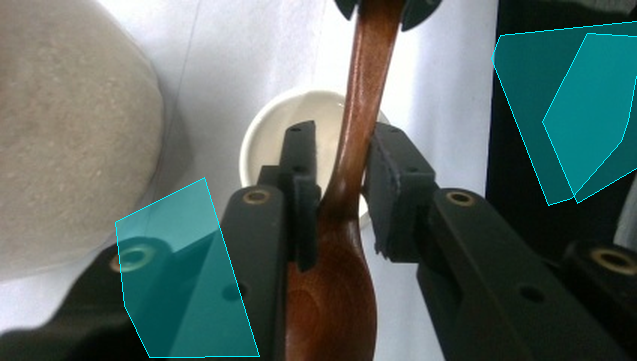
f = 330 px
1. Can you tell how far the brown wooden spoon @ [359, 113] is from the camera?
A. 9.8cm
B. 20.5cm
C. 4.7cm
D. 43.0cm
A
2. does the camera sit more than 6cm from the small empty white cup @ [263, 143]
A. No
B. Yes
B
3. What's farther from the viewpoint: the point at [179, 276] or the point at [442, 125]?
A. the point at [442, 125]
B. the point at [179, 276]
A
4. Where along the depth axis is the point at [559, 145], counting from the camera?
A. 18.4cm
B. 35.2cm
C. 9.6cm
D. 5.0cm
A
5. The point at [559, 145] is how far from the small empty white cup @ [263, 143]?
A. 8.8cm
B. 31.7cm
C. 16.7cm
C
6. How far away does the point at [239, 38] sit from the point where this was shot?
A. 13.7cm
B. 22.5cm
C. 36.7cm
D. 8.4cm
B
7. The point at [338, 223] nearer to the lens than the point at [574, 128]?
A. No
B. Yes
B
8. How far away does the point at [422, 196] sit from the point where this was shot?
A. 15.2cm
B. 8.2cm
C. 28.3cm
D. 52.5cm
B
